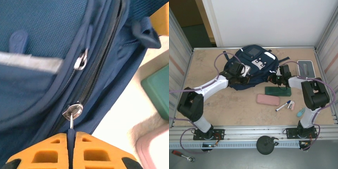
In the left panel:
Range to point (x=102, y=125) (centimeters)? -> 21 centimeters.
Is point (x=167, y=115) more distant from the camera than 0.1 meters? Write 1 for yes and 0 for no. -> 1
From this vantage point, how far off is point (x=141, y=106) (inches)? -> 9 inches.
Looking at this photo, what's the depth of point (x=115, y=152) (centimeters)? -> 7 centimeters.
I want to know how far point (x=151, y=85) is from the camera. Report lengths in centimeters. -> 21 centimeters.
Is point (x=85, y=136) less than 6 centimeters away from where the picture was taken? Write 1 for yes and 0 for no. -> 0
